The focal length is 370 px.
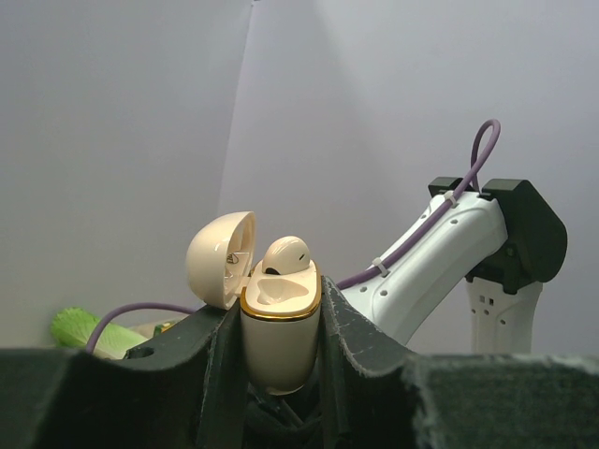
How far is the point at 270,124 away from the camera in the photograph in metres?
0.979

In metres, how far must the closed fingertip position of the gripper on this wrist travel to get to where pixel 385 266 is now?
0.175

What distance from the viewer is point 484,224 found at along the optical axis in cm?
32.0

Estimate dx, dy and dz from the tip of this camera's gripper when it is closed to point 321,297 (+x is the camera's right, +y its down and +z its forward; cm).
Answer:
(1.3, -0.2, -3.0)

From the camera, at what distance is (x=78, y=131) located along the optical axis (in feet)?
2.240

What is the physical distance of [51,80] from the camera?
0.630 m

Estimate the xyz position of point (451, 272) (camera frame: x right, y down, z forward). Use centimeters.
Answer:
(12.5, 3.9, 31.2)

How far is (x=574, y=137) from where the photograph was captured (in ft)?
2.172

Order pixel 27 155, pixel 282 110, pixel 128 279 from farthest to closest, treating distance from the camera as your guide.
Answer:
pixel 282 110 → pixel 128 279 → pixel 27 155

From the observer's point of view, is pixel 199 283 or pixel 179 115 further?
pixel 179 115

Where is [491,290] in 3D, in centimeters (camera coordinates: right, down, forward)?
(19.2, 6.5, 37.3)

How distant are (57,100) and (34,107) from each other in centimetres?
4.1

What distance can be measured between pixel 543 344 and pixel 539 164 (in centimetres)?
34.1

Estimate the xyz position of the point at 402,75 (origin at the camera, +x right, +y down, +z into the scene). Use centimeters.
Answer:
(21.8, -34.2, 81.4)

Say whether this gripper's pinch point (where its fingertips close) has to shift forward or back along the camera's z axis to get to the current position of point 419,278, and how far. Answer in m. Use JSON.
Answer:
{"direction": "forward", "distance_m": 0.149}

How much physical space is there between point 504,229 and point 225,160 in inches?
33.41

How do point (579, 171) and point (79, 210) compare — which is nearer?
point (579, 171)

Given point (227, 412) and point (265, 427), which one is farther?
point (265, 427)

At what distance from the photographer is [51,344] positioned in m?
0.709

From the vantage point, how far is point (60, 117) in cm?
65.3

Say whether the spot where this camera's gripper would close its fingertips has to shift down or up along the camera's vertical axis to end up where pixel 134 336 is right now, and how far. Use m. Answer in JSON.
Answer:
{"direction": "down", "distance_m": 0.172}

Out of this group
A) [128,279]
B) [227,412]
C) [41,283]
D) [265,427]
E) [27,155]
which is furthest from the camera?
[128,279]

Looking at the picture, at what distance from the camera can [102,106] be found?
28.12 inches

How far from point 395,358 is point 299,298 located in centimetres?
4.2

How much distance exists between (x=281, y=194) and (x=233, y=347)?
2.861ft

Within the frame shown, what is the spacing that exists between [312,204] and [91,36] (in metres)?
0.566

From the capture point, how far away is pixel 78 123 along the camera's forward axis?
68.0cm
